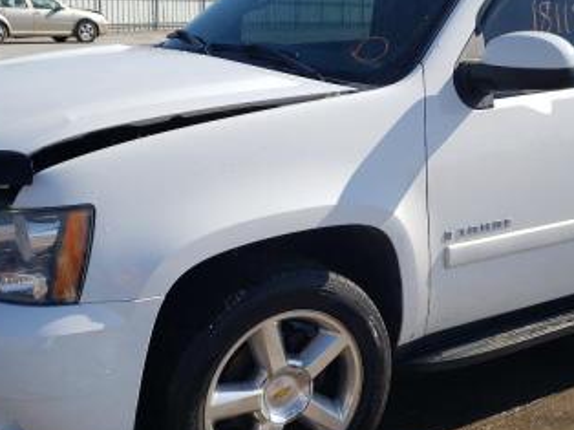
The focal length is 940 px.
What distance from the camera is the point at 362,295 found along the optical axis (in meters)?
2.98

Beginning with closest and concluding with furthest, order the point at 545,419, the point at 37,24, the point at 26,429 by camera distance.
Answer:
the point at 26,429, the point at 545,419, the point at 37,24

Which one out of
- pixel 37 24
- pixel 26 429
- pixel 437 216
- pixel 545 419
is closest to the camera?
pixel 26 429

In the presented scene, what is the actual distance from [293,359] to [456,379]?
139 cm

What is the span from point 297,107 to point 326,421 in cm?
102

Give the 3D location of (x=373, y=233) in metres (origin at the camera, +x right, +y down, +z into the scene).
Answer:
(0.28, 0.06, 2.99)

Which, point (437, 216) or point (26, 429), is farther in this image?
point (437, 216)

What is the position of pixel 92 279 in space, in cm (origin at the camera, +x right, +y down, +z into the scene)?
(-51, 17, 252)

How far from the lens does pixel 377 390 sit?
3106mm

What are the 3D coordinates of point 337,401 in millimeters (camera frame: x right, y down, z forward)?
(168, 620, 3108)

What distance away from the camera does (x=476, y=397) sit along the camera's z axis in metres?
3.91

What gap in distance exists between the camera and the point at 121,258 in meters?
2.53

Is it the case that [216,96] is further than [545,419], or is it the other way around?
[545,419]

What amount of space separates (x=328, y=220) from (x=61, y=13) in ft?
93.3

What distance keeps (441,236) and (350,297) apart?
403 mm

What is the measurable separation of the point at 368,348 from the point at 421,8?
1.20m

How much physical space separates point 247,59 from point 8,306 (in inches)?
52.6

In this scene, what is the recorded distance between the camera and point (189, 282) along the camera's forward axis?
110 inches

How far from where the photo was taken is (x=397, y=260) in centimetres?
304

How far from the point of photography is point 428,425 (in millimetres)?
3672

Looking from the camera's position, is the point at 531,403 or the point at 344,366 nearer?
the point at 344,366

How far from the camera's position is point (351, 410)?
3.09 meters

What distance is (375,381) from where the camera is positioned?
309cm
